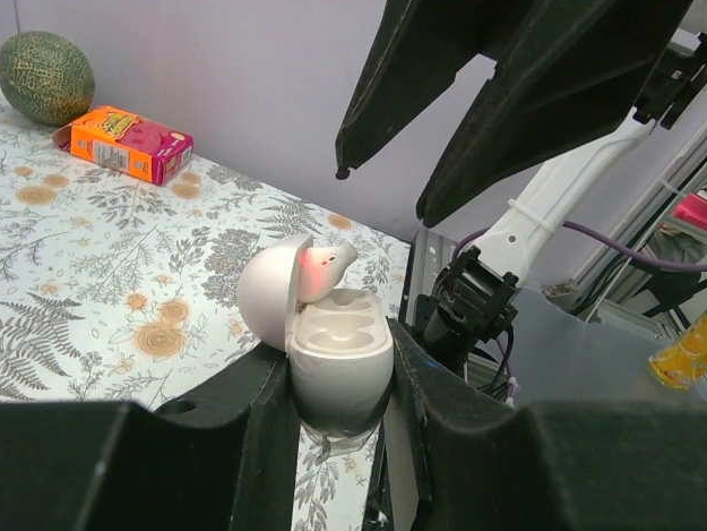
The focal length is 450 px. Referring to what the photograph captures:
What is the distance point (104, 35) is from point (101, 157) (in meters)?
0.239

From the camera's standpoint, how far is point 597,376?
2.109ft

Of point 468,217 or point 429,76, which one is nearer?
point 429,76

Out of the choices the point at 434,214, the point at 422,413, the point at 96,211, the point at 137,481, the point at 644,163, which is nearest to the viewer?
the point at 137,481

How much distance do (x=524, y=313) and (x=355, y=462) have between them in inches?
16.55

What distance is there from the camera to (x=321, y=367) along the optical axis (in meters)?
0.092

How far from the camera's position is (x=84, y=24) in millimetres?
696

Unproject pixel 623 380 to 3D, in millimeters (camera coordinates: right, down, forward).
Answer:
(403, 172, 658)

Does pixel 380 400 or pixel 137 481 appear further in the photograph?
pixel 380 400

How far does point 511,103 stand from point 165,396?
0.379 m

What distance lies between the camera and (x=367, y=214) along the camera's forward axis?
78.5cm

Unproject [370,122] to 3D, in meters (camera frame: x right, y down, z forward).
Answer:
(0.005, -0.043, 0.135)

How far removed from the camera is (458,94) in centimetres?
65.7

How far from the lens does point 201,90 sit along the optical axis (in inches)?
28.23

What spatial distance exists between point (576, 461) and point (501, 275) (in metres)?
0.439

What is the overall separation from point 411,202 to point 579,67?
25.29 inches

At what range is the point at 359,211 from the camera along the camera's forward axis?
785mm

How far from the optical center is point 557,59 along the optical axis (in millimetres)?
106

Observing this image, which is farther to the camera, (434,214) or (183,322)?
(183,322)

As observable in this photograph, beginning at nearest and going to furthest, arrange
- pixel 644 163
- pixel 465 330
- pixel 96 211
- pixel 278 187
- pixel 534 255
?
1. pixel 534 255
2. pixel 465 330
3. pixel 96 211
4. pixel 644 163
5. pixel 278 187

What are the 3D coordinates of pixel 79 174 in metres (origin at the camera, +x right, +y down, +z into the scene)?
(-0.367, -0.121, 0.585)

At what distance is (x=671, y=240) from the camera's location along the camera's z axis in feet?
4.841

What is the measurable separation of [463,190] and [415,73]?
0.045 meters
